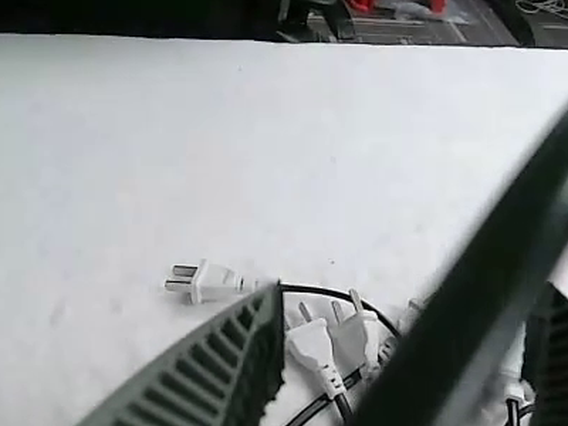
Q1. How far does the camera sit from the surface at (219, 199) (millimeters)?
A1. 406 mm.

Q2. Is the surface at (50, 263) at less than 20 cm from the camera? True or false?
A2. False.

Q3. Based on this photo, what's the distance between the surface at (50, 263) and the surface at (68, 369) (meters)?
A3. 0.068 m.

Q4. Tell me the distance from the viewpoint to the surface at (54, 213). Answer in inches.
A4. 15.0 in.

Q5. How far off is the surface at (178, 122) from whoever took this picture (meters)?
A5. 0.454 m.

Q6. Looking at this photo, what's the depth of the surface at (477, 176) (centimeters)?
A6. 45.1 cm.

